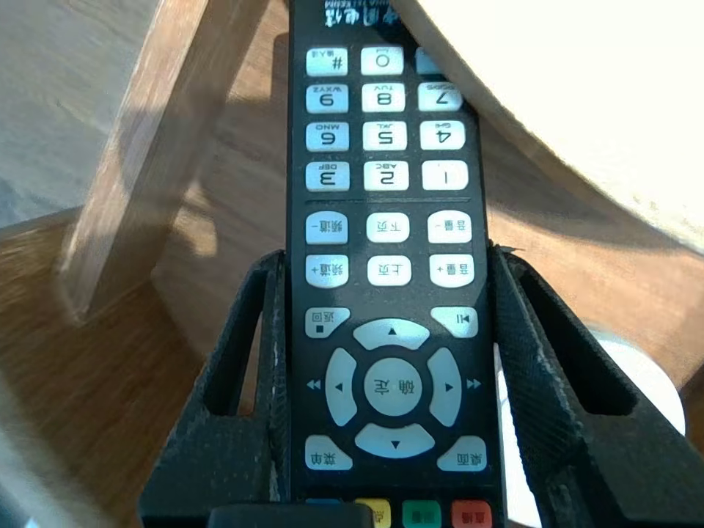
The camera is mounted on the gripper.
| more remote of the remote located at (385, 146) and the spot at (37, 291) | the spot at (37, 291) |
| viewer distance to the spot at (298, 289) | 8.8 cm |
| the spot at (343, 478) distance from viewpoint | 8.2 cm |
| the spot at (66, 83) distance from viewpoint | 60.0 cm |
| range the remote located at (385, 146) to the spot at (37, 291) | 12.2 cm |
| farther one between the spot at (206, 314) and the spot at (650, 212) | the spot at (206, 314) |
